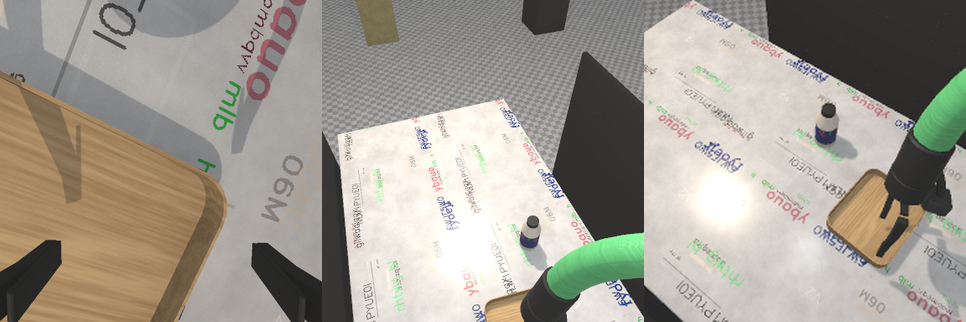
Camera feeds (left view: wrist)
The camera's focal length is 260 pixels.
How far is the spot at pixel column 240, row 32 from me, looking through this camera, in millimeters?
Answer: 161 mm
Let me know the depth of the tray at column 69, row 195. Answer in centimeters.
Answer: 14 cm
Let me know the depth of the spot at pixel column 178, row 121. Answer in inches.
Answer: 6 in
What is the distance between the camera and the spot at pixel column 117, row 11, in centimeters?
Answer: 14 cm
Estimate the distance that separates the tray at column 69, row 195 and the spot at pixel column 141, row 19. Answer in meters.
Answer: 0.10 m
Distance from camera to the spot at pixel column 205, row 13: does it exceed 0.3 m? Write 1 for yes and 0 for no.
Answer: 0
